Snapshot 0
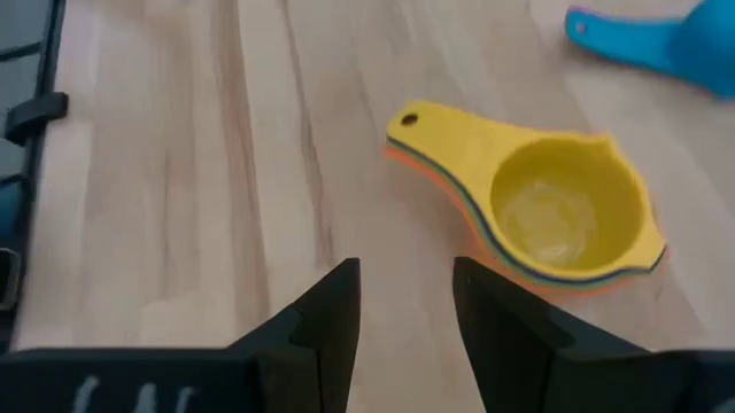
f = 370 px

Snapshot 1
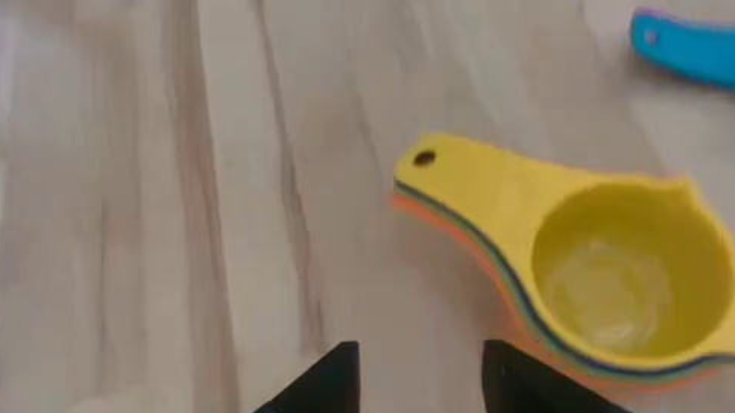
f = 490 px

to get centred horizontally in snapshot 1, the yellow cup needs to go left.
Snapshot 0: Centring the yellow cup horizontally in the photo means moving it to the left.
